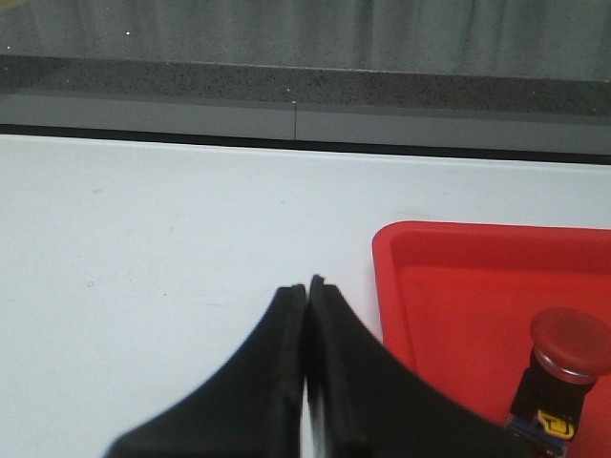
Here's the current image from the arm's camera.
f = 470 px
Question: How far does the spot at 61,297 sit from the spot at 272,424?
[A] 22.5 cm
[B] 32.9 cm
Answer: [B]

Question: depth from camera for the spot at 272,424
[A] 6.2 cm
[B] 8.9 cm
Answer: [A]

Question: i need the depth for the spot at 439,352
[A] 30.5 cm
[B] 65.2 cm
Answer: [A]

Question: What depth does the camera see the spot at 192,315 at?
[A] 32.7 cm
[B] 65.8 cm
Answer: [A]

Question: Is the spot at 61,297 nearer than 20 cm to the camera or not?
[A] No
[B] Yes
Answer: [A]

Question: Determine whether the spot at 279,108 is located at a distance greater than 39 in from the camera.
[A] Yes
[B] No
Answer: [B]

